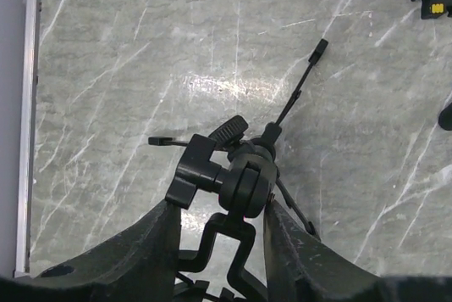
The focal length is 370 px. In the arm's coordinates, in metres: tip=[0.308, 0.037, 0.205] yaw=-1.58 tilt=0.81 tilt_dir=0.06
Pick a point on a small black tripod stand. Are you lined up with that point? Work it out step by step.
Small black tripod stand: at (244, 183)
Spot straight below the gripper: (224, 203)
Gap right in the image ≈ 0.010 m
Gap up in the image ≈ 0.011 m
Image right, in the arm's axes = (cos(yaw), sin(yaw)) = (cos(-1.58), sin(-1.58)) = (-0.009, -1.000)
Image up, in the arm's axes = (-sin(yaw), cos(yaw)) = (1.000, -0.009)
Move = gap right × image right + gap up × image up = 0.010 × (-0.009, -1.000) + 0.011 × (1.000, -0.009) = (0.011, -0.010) m
New position = tip + move = (0.308, 0.037) + (0.011, -0.010) = (0.319, 0.027) m
Length of the move = √(0.011² + (-0.010)²) = 0.015 m
Lined up (within 0.02 m)? 0.015 < 0.02, so yes
